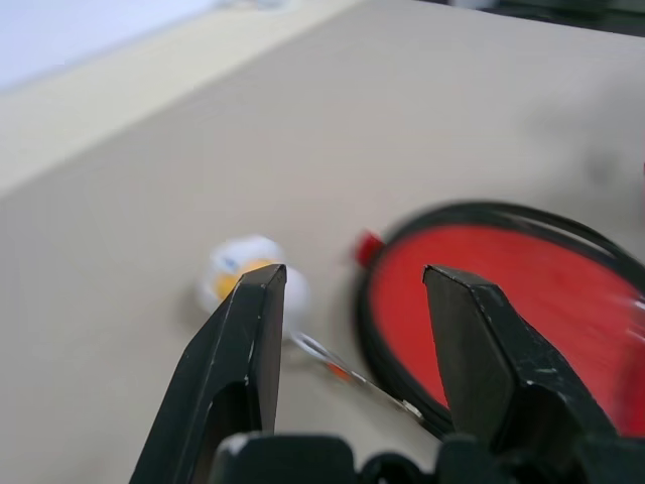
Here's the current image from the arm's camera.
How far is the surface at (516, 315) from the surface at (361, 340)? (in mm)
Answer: About 158 mm.
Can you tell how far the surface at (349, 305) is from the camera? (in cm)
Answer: About 24.0 cm.
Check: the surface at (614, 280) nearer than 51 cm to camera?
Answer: Yes
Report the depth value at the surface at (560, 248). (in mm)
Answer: Its depth is about 263 mm.
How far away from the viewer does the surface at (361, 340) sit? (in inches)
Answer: 8.8 in or so.
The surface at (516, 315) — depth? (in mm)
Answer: Depth: 73 mm.
